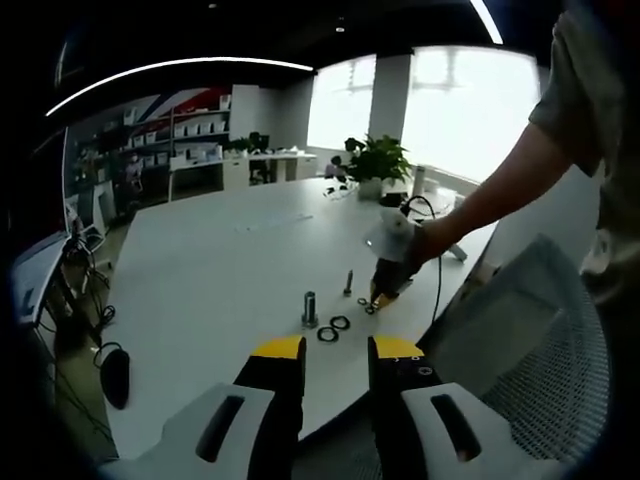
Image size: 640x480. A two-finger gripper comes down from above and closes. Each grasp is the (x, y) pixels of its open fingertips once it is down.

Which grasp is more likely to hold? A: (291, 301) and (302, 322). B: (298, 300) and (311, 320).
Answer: B

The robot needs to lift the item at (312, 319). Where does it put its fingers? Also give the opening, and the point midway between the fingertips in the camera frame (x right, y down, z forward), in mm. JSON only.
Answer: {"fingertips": [[296, 311], [322, 305]], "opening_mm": 48, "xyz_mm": [-39, 109, 345]}

